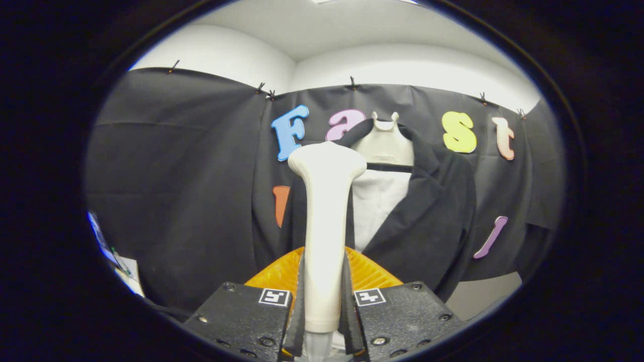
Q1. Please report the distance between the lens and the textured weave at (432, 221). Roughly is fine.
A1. 23cm.

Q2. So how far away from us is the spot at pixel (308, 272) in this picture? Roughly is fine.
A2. 10cm.

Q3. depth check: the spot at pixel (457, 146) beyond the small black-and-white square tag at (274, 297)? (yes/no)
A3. Yes.

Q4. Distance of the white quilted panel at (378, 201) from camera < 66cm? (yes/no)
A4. Yes.

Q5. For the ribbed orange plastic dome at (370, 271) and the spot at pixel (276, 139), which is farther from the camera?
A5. The spot at pixel (276, 139).

